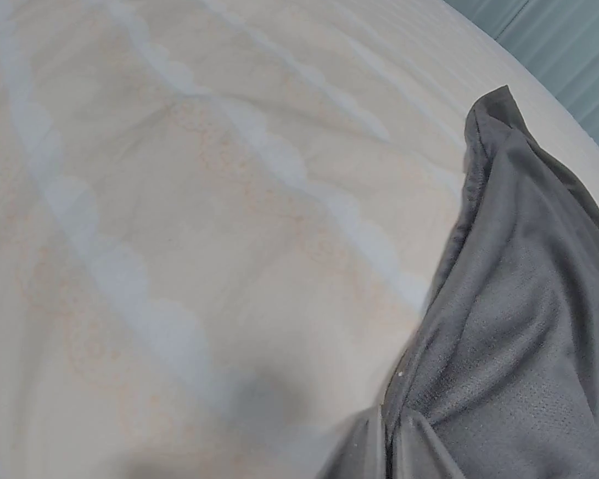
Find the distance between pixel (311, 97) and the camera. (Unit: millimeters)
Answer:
158 millimeters
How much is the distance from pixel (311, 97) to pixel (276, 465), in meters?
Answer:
0.17 meters
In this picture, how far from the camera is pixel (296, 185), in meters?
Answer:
0.12 meters
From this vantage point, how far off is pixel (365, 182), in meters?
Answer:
0.13 meters
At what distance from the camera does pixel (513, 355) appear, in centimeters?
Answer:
9 centimeters
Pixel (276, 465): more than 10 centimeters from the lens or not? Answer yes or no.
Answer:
no
